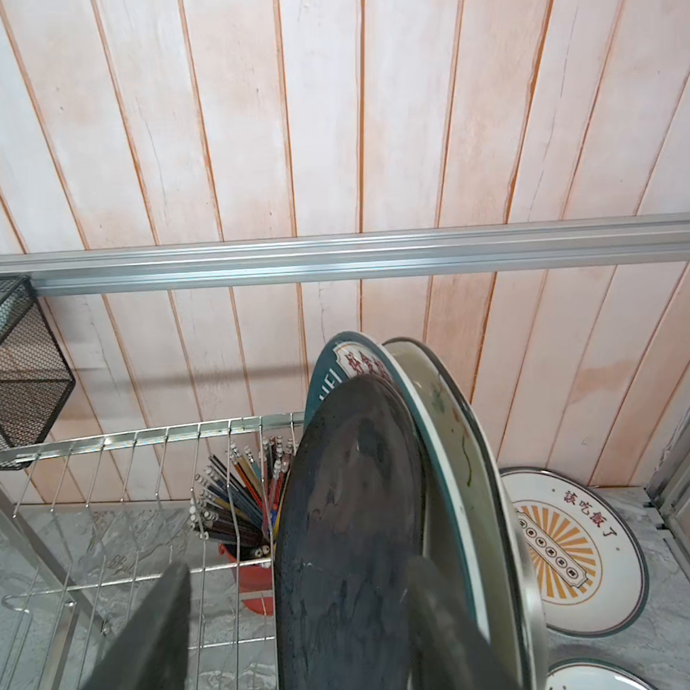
**Suppose the planner mirrors the frame horizontally. Which side, right or left, holds the dish rack located at (64, 616)?**
Right.

**Which side should I shove the dish rack located at (64, 616) from, right or left, so it slides out of the frame across the more distant side edge?**
Left.

